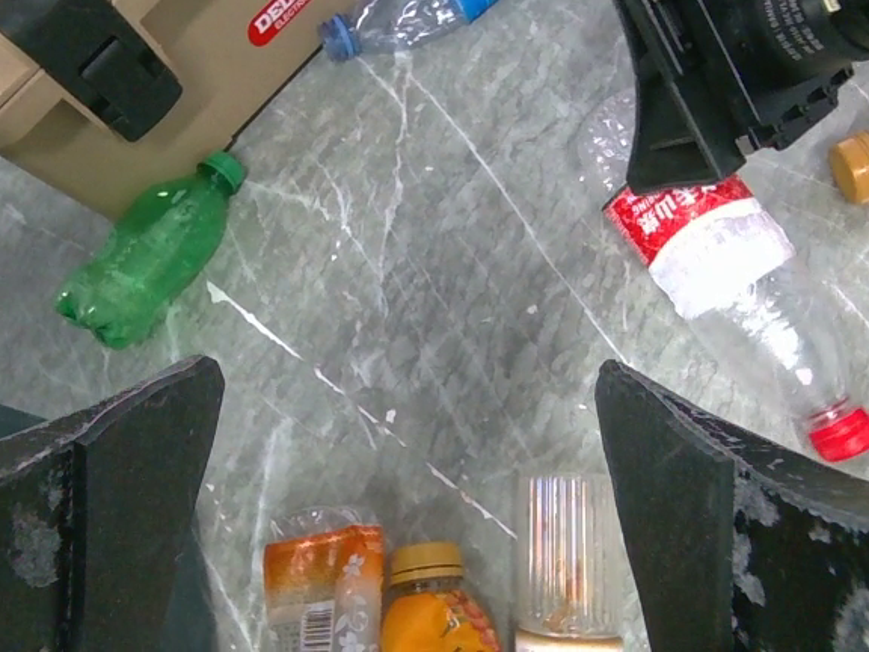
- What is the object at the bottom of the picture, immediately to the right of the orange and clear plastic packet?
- It is a bottle with a yellow-orange cap and an orange label.
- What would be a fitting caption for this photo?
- A gripper hovers over a grey marbled surface with plastic bottles and packaging scattered around its edges.
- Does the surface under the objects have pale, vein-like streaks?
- Yes, the grey surface has pale streaks running across it.
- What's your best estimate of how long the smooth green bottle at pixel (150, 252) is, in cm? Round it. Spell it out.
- sixteen centimetres
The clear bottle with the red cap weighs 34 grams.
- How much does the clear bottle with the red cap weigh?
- It weighs 34 grams.
